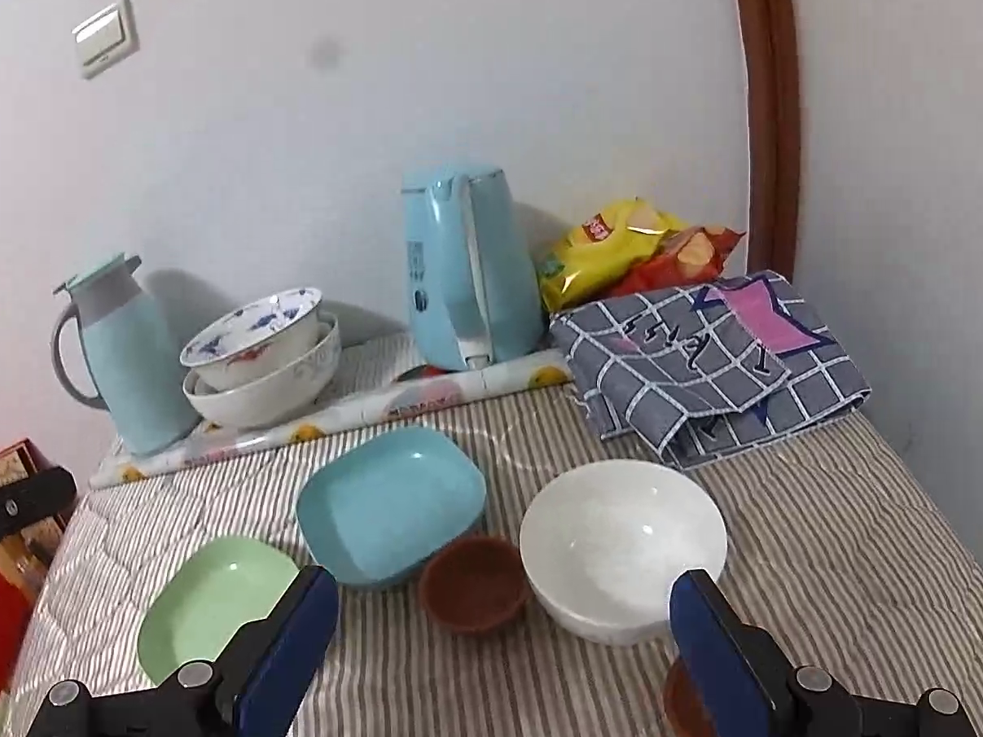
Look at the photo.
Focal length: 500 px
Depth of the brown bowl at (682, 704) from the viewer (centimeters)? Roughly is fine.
23 cm
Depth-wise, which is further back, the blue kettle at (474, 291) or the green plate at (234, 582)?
the blue kettle
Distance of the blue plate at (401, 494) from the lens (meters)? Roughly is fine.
0.41 m
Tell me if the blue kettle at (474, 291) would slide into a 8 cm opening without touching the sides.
nope
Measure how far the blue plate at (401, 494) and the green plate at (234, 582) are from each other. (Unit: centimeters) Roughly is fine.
16 cm
